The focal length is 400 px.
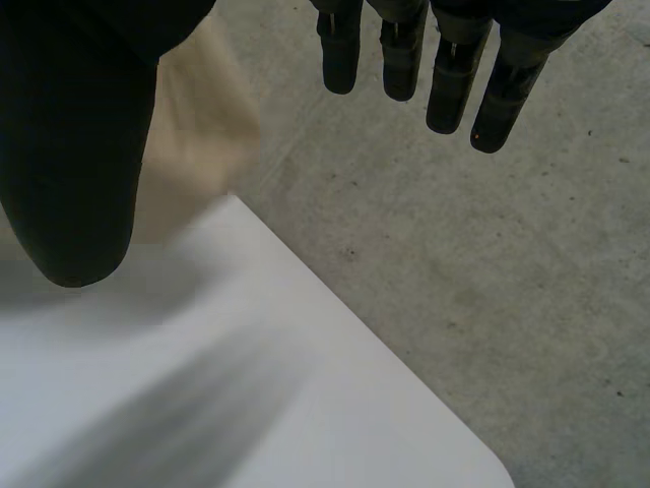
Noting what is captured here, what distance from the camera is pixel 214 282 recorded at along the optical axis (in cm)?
51.1

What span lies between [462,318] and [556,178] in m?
0.255

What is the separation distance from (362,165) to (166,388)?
1.502 feet

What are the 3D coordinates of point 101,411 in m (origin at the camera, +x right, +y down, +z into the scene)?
(-0.168, 0.130, 0.303)

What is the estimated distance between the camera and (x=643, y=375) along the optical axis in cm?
57.1

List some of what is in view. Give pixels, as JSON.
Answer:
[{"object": "shorts", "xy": [198, 133]}]

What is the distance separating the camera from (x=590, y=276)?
0.576 meters

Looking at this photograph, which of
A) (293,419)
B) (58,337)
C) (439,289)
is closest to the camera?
(58,337)

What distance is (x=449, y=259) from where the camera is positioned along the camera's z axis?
64.4 centimetres

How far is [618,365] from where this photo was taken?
58.0 centimetres

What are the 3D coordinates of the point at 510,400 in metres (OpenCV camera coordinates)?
(0.306, 0.258, 0.643)

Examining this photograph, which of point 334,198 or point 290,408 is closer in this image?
point 290,408

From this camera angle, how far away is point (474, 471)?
58.3 centimetres

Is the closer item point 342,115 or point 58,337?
point 58,337

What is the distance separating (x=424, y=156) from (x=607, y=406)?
1.534ft

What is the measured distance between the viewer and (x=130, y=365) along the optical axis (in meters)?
0.345

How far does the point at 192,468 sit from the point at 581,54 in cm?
66.8

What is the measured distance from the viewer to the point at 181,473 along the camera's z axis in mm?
304
